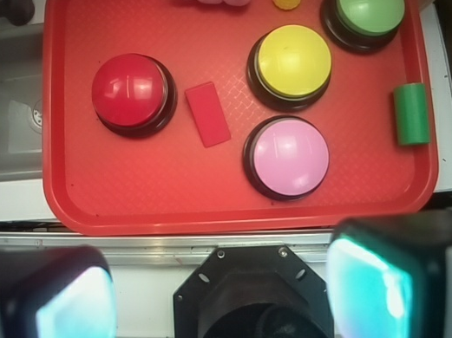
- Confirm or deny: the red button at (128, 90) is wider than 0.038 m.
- Yes.
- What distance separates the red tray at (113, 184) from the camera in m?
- 0.297 m.
